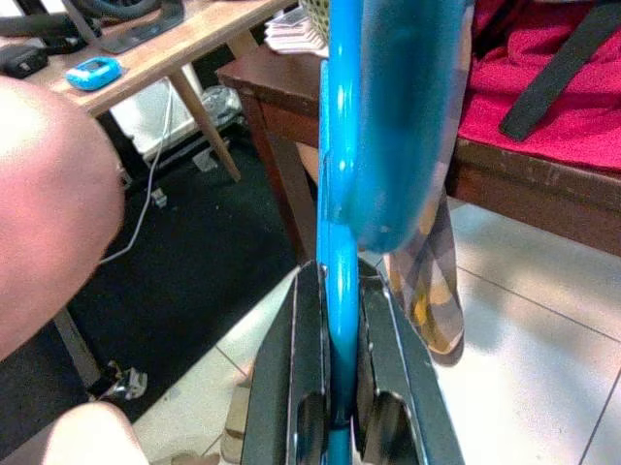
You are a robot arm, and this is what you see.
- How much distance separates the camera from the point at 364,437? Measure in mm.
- Around 71 millimetres.
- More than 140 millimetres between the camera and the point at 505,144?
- Yes
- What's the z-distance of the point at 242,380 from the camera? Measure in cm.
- 99.9 centimetres.
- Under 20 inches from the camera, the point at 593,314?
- No
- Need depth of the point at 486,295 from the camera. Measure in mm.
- It's roughly 999 millimetres from the lens.
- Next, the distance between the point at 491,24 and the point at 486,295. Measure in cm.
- roughly 83.3 centimetres
